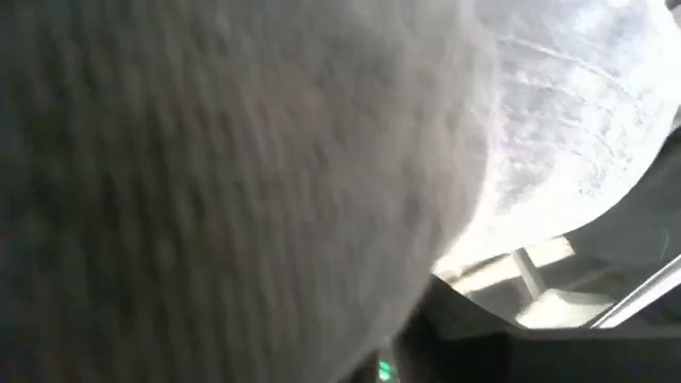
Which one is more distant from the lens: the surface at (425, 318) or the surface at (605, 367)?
The surface at (425, 318), I'd say.

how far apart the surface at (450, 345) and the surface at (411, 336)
Best guess: 2 cm.

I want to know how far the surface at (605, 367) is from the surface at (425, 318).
Roughly 3 cm in a straight line.

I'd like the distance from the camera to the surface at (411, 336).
It's about 7 cm away.

